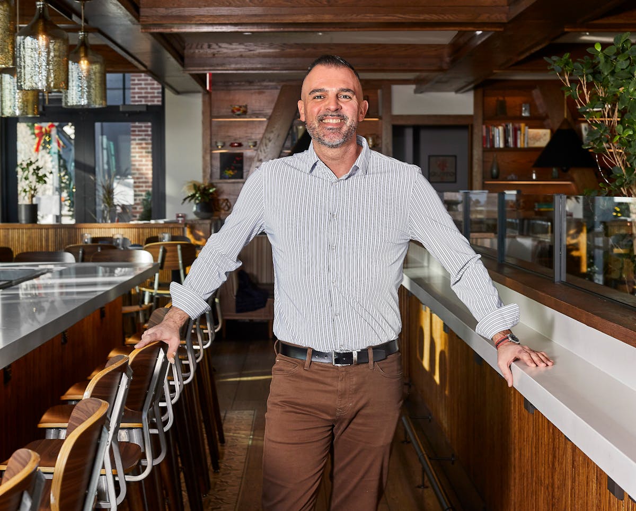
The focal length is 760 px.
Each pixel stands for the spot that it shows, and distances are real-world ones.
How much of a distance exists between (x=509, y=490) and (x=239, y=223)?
1.38 metres

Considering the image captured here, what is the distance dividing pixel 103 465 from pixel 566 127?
23.3 ft

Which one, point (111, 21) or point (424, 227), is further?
point (111, 21)

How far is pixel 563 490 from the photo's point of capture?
2.08 metres

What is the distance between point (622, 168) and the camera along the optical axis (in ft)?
9.46

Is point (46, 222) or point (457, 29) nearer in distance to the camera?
point (457, 29)

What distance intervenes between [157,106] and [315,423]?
976cm

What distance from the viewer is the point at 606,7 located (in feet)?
19.8

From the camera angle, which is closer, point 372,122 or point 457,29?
point 457,29

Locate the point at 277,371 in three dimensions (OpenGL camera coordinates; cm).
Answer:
(-12, -35, -225)

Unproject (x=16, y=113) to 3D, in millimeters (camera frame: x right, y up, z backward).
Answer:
(-2178, 1023, -5453)

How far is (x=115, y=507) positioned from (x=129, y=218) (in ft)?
31.7

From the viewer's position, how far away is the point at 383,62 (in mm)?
9023

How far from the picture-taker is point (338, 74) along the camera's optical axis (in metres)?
2.16

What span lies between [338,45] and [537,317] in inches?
269

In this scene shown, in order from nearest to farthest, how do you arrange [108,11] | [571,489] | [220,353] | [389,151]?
[571,489] → [108,11] → [220,353] → [389,151]

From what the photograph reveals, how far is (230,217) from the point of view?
91.6 inches

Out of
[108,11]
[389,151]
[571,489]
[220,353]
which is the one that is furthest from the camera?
[389,151]

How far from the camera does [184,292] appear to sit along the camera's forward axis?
7.26 ft

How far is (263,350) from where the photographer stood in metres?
7.52

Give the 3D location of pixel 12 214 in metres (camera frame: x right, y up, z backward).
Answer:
(-4.63, 0.61, -11.44)

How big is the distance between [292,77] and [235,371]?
219 inches

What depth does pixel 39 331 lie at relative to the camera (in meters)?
2.65
